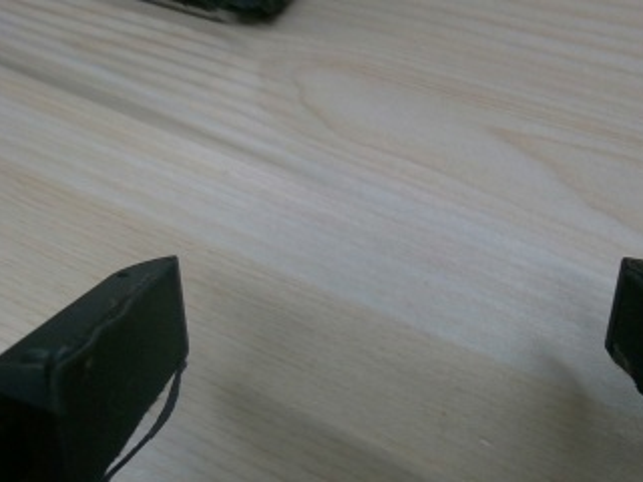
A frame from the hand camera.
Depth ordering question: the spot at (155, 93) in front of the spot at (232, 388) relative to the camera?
No

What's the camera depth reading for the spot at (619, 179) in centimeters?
12.3

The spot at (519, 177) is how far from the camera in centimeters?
12.7

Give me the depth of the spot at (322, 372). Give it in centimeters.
10.7

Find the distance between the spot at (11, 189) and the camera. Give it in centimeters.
14.3

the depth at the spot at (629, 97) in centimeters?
13.7

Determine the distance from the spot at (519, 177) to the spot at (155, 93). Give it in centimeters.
12.5

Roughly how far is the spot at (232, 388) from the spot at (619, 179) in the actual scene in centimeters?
12.4

